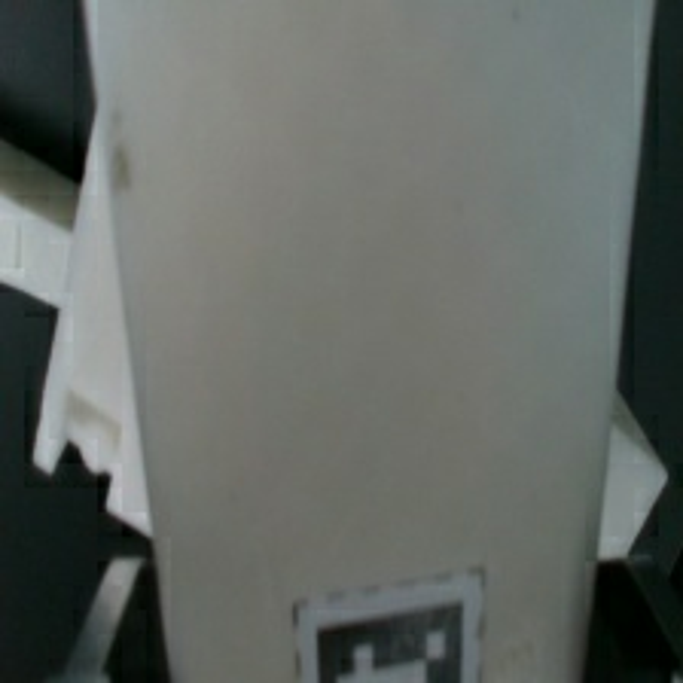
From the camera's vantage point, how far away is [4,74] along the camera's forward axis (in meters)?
0.206

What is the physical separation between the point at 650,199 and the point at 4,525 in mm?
340

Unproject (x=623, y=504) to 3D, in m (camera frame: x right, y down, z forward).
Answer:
(0.063, 0.021, 0.109)

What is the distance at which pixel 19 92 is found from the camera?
0.207 metres

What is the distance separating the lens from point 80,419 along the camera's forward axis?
102 millimetres

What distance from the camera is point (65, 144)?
21.3cm

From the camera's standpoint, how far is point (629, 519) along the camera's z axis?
4.32 inches

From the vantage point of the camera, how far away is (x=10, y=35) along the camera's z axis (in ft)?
0.663

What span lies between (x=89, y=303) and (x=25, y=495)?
202 mm

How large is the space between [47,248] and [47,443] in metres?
0.116

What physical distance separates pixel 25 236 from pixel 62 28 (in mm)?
51

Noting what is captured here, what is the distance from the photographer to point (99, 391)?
0.100m

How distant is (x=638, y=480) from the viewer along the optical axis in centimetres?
10.8

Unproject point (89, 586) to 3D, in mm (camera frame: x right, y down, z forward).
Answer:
(-142, 78, 267)

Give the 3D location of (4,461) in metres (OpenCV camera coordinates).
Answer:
(-0.176, 0.036, 0.247)

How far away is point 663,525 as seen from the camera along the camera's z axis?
28.1 cm
